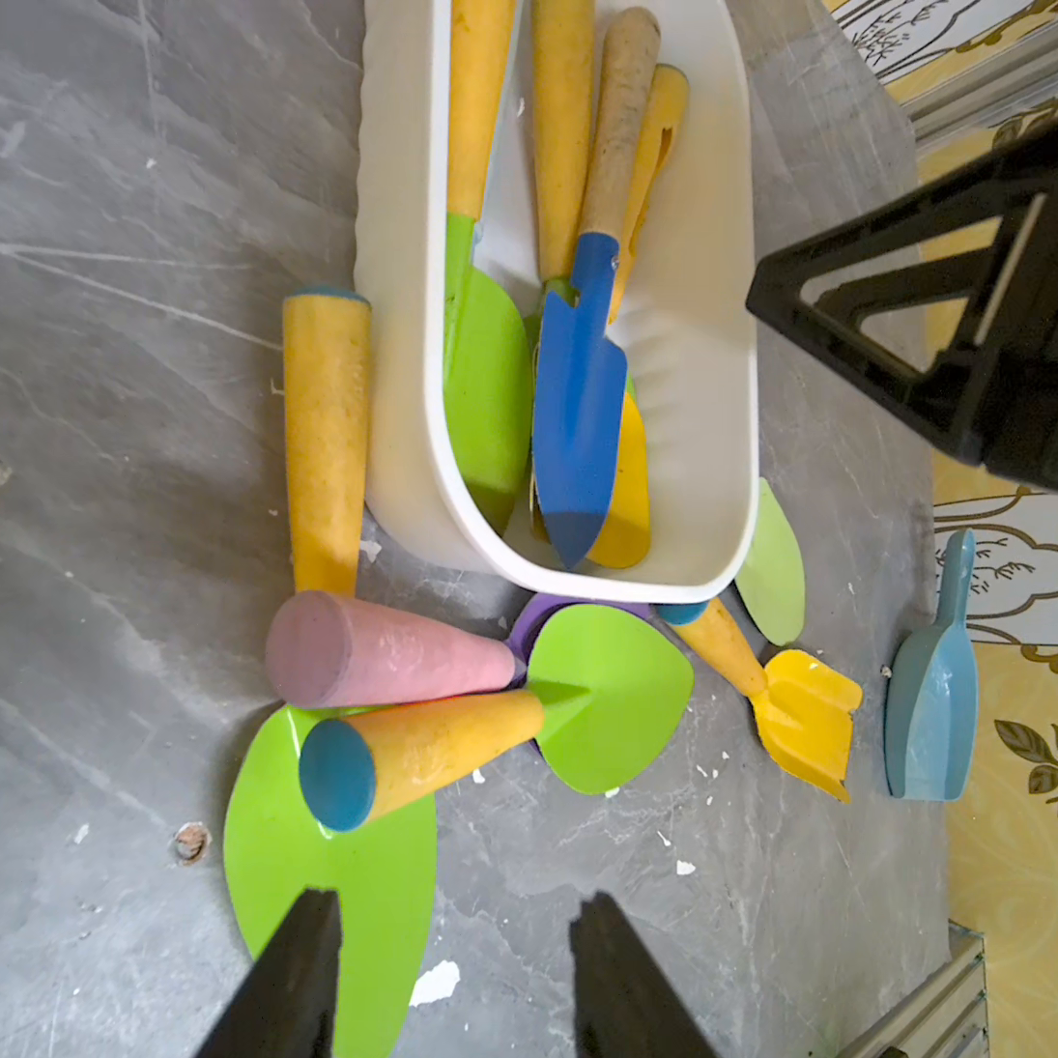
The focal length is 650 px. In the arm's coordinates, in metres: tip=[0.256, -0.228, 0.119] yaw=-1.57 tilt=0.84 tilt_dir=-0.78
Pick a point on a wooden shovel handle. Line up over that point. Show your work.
Wooden shovel handle: pixel (629, 54)
Spot straight below the gripper: (195, 783)
Error right in the image: about 0.153 m
Error up in the image: about 0.259 m
Image right, in the arm's axes = (cos(yaw), sin(yaw)) = (cos(-1.57), sin(-1.57)) = (0.001, -1.000)
Image up, in the arm's axes = (-sin(yaw), cos(yaw)) = (1.000, 0.001)
Move = error right * image right + error up * image up = 0.153 * (0.001, -1.000) + 0.259 * (1.000, 0.001) = (0.259, -0.153) m
Target = tip + move = (0.256, -0.228) + (0.259, -0.153) = (0.515, -0.381) m
Length of the move = sqrt(0.259^2 + (-0.153)^2) = 0.301 m
Already lined up (within 0.02 m)? 0.301 >= 0.02, so no
